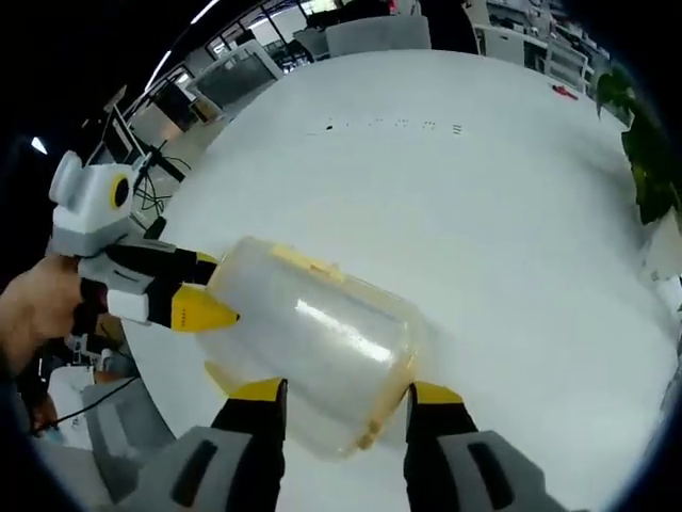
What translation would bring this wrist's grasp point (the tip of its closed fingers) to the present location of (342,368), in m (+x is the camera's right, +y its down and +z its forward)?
(-0.011, -0.003, -0.013)

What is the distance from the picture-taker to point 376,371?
0.361 feet

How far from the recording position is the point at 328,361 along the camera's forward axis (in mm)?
119

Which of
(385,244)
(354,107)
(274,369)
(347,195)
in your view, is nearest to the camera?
(274,369)

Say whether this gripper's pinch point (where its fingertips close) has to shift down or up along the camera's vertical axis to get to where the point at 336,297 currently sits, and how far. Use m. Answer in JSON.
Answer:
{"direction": "up", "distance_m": 0.040}

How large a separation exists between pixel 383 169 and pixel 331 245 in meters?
0.12

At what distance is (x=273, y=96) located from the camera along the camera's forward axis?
21.51 inches

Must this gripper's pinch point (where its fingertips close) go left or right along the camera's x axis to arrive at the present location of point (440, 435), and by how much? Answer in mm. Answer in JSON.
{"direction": "right", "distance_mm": 22}

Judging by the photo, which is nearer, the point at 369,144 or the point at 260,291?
the point at 260,291

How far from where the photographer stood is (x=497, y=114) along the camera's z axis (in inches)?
9.27

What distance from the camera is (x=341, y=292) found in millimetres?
139

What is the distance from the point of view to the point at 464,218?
20.1cm

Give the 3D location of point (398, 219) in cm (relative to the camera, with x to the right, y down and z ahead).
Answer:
(5.8, -5.5, 22.6)

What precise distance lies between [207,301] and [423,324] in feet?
0.56

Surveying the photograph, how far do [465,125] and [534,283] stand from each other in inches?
9.75

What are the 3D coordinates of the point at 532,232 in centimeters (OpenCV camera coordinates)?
(19.7, -4.1, 16.9)

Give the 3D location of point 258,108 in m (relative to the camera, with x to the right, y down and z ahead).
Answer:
(-0.267, -0.521, 0.538)

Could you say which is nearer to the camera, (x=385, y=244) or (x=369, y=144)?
(x=385, y=244)

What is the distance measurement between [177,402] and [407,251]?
0.40m

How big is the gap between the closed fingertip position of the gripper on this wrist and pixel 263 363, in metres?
0.06

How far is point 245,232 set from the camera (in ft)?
0.99

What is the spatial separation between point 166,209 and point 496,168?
76.7cm

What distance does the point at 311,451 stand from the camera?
16.5 cm

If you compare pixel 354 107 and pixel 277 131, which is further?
pixel 277 131

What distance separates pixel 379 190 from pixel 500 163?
16.6 centimetres

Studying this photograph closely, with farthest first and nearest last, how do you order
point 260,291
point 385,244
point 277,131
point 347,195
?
1. point 277,131
2. point 347,195
3. point 385,244
4. point 260,291

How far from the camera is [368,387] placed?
0.11 metres
